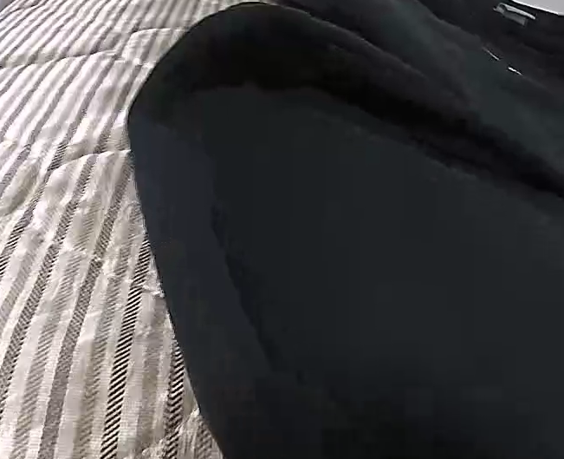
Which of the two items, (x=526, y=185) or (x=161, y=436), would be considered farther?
(x=526, y=185)

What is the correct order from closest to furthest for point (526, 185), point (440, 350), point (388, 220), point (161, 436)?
point (161, 436)
point (440, 350)
point (388, 220)
point (526, 185)

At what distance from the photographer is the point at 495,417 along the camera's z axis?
146 millimetres

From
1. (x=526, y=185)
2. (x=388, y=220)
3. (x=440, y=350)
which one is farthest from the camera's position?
(x=526, y=185)

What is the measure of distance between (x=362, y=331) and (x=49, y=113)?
0.161 meters

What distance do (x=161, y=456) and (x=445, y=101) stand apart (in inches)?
8.20

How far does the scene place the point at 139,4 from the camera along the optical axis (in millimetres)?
338

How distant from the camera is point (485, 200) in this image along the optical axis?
0.737 ft

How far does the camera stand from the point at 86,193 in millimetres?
181

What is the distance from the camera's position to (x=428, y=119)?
0.250m

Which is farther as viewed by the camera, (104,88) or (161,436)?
(104,88)

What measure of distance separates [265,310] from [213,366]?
0.097 feet

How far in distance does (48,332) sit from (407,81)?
0.640 ft

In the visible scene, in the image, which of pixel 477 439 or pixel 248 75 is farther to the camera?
pixel 248 75

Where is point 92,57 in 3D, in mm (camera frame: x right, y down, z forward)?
(-98, -95, 262)

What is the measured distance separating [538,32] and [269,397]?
1.660 feet

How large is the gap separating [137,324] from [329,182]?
9.5 centimetres

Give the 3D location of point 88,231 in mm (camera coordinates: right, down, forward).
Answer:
(-63, -2, 168)

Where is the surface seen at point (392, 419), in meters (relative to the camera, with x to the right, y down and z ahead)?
(0.031, 0.051, 0.138)

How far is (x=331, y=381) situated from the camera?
0.142 m

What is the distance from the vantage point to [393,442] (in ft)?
0.437

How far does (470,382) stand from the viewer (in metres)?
0.153

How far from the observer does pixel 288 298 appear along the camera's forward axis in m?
0.161
